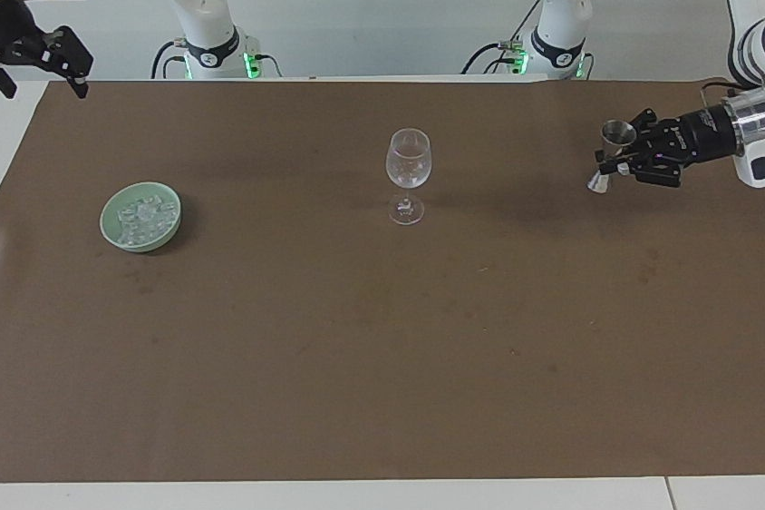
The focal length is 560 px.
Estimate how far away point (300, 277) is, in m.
0.96
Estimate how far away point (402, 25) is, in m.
1.90
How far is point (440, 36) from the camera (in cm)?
193.9
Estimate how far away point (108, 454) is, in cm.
79.5
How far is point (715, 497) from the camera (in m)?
0.78
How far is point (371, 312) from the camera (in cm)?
92.7
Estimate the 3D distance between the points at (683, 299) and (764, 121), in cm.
35.5
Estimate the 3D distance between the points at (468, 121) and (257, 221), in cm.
48.6
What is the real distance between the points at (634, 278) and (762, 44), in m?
0.42
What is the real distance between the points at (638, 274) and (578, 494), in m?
0.38
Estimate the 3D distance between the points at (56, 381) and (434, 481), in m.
0.59
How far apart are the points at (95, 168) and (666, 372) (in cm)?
108.7
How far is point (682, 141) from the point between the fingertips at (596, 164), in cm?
11.7
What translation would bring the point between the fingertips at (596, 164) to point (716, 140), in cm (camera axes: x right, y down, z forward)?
13.2, -3.0, -8.1
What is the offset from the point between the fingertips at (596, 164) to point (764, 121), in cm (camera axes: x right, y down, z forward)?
18.1, -5.3, -10.4
